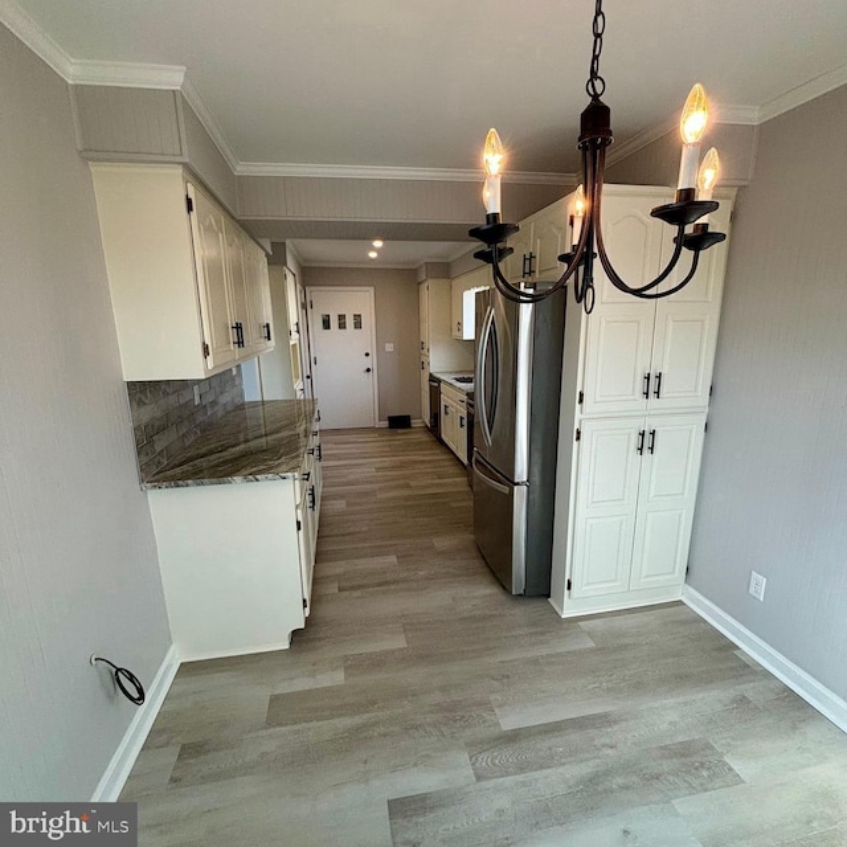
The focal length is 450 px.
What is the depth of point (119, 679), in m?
1.634
